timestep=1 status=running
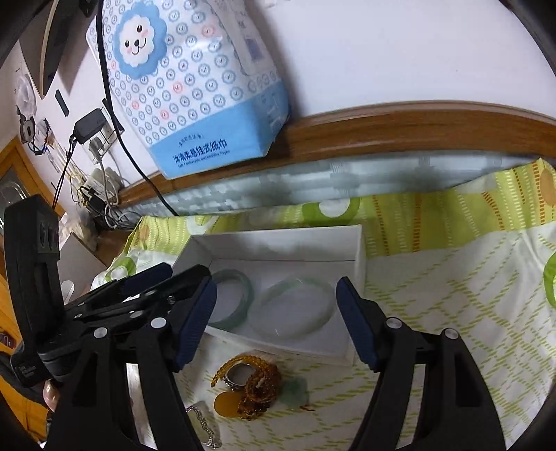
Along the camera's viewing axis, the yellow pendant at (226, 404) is 12.1 centimeters out.
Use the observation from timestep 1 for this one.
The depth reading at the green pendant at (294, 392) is 12.0 centimeters.
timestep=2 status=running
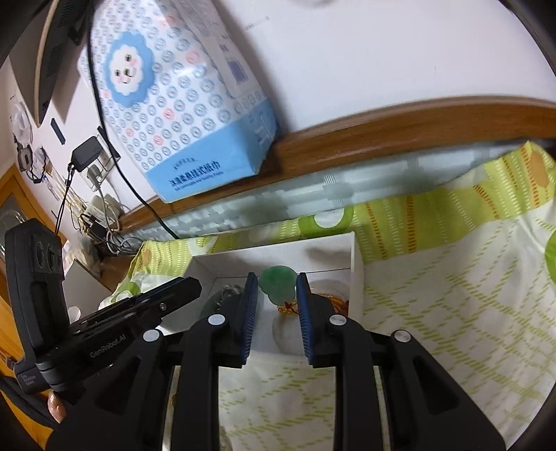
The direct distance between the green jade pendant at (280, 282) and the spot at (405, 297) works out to 10.1 centimeters.
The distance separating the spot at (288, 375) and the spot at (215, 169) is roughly 18.6 centimeters.
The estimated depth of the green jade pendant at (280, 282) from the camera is 12.3 centimeters.
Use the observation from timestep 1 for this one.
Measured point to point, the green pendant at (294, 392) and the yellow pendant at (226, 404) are 5.5 centimeters apart.
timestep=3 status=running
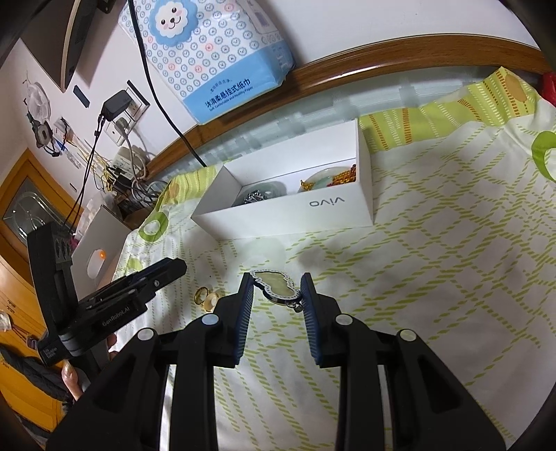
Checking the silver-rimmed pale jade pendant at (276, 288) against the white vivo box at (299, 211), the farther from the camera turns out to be the white vivo box.
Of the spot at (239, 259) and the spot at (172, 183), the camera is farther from the spot at (172, 183).
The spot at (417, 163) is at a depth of 16.0 centimeters.
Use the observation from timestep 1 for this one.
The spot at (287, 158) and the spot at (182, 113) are 11.0 centimeters apart.
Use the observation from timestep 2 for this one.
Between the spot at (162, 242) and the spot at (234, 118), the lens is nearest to the spot at (234, 118).
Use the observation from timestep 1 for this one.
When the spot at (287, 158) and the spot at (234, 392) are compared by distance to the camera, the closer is the spot at (234, 392).
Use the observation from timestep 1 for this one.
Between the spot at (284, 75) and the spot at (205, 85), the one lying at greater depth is the spot at (284, 75).
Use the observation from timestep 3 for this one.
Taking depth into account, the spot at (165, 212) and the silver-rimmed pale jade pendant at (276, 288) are 35.4 centimeters apart.
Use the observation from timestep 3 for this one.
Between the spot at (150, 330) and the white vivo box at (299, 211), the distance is 13.1 centimeters.
